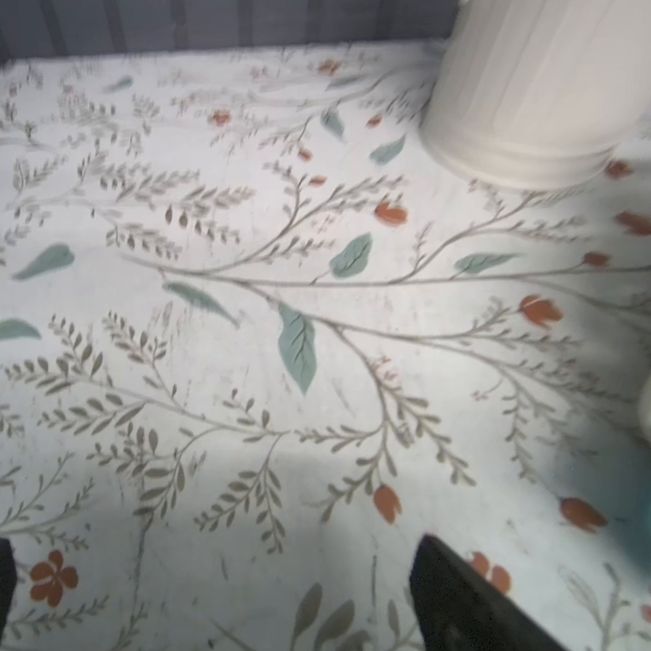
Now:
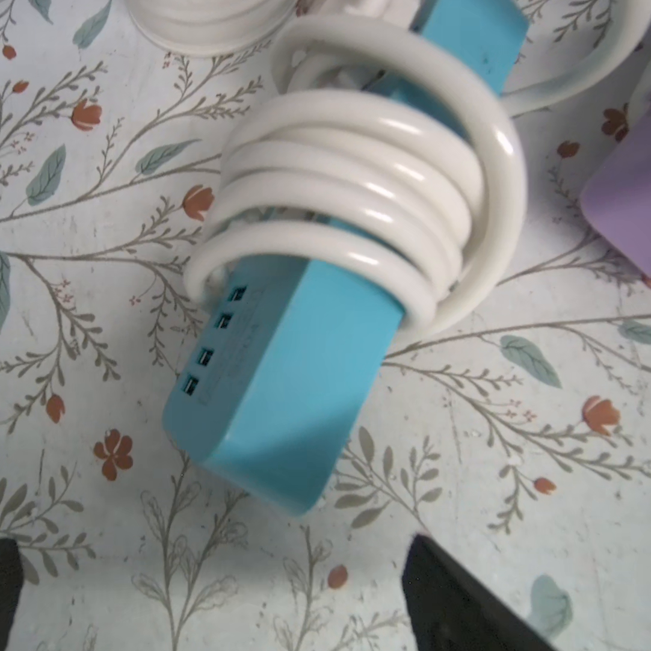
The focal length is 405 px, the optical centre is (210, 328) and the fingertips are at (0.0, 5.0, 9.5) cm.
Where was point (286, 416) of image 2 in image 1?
out of view
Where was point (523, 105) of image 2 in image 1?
out of view
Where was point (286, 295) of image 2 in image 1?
out of view
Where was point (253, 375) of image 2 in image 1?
out of view
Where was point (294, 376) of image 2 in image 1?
out of view
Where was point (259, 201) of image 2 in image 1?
out of view
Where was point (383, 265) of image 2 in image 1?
out of view
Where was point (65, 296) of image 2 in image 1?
[386, 373]
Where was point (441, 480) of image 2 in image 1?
out of view
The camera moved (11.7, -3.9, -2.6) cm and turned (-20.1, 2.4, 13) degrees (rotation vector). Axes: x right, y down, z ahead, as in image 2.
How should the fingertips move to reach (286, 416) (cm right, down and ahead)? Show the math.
Same point in image 1: out of view, so can't triangulate
Estimated depth ≈ 9.2 cm
Right of the camera = (x - centre x) × depth / focal length = (286 - 210) × 9.2 / 405 = 1.7 cm
Down from the camera = (y - centre y) × depth / focal length = (416 - 328) × 9.2 / 405 = 2.0 cm
Offset = (right, down, depth) - fingertips = (1.7, 2.0, 9.2) - (0.0, 5.0, 9.5) = (1.7, -3.0, -0.3) cm
If I closed now, would that point be between the fingertips? no
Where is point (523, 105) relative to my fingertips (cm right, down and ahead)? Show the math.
Same point in image 1: out of view, so can't triangulate
Estimated depth ≈ 14.6 cm
Right of the camera ≈ 11.3 cm
Down from the camera ≈ -7.5 cm
Offset = (right, down, depth) - fingertips = (11.3, -7.5, 14.6) - (0.0, 5.0, 9.5) = (11.3, -12.5, 5.1) cm
If I closed now, would that point be between the fingertips? no
